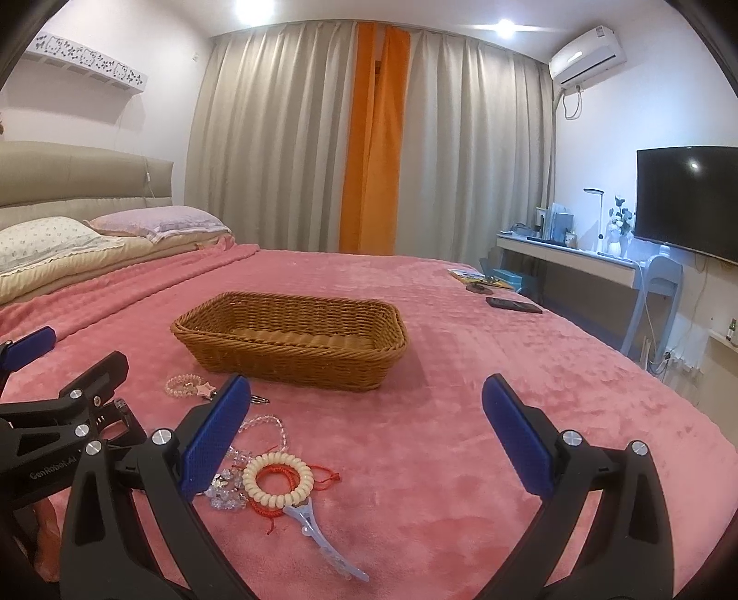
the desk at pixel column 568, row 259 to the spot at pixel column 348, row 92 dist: 1.91 m.
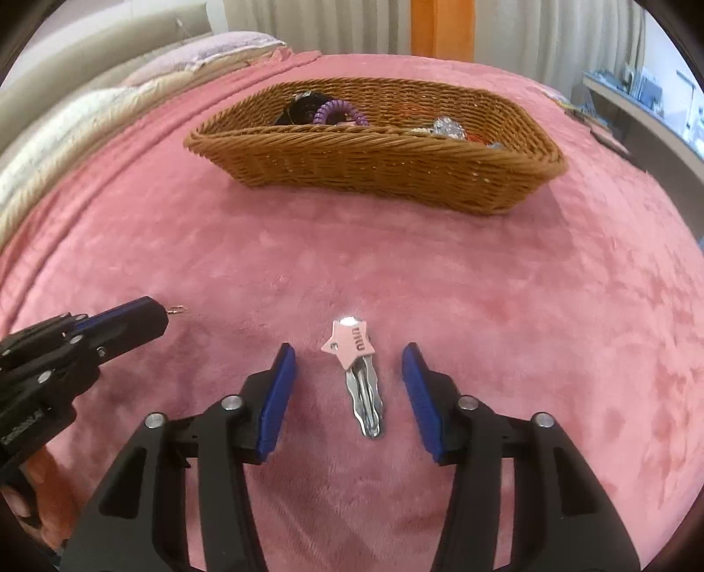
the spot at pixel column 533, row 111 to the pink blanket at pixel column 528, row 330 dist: 0.54 m.
